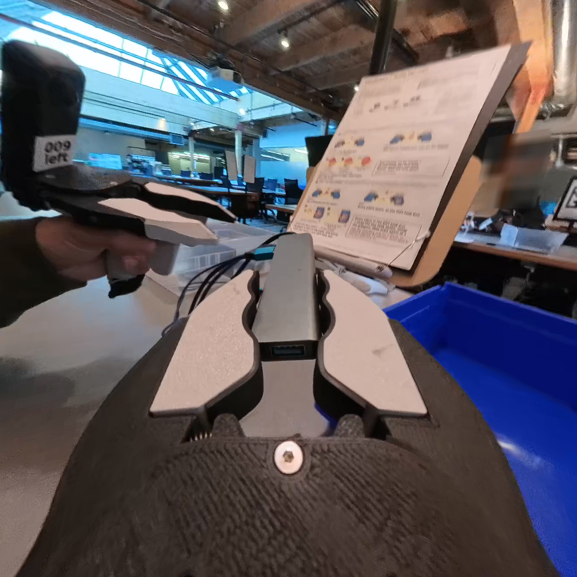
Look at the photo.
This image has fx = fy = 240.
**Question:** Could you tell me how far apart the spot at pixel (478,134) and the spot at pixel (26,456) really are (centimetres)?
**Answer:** It's about 67.3 cm.

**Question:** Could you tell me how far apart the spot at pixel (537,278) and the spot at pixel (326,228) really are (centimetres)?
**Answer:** It's about 139.9 cm.

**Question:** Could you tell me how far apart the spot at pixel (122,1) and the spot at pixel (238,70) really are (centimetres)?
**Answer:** It's about 201.0 cm.

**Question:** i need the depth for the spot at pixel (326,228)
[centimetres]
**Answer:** Somewhere near 50.9 cm.

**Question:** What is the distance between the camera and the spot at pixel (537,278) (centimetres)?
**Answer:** Its depth is about 123.7 cm.

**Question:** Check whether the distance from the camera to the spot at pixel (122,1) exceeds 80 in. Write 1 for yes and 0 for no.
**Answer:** 1

